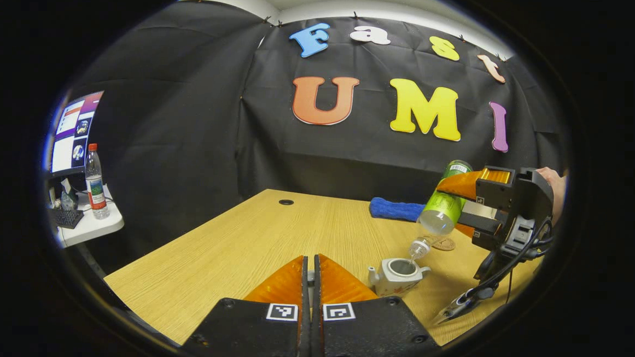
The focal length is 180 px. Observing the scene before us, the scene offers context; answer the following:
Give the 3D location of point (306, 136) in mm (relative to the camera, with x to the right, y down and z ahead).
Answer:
(-49, -209, 743)

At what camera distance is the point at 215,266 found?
21.4 centimetres

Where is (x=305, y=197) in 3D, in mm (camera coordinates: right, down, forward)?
(-48, 88, 701)

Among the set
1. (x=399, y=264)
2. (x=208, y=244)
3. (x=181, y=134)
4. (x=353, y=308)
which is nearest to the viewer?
(x=353, y=308)

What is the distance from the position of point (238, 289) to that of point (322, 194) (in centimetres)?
60.1

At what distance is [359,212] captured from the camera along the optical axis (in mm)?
565

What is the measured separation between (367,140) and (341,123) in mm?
141

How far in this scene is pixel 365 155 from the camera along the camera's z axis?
2.258 ft

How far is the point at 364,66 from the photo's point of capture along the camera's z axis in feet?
2.209

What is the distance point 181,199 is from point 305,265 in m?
0.740

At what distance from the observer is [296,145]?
751 mm

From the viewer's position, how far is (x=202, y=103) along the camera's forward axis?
0.584 meters

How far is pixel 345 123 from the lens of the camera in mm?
708

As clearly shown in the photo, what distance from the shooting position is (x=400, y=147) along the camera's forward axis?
2.139 ft

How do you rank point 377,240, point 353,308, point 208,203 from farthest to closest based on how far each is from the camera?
point 208,203 → point 377,240 → point 353,308

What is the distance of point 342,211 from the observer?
57.5 centimetres

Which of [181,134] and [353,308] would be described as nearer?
[353,308]

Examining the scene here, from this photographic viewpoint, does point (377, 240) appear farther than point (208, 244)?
Yes

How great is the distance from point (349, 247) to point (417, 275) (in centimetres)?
19.1

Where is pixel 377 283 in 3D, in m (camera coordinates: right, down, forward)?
(0.084, 0.160, 0.188)

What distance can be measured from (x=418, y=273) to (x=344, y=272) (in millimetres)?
140

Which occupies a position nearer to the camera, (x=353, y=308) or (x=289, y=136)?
(x=353, y=308)

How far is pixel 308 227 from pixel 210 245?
0.243m
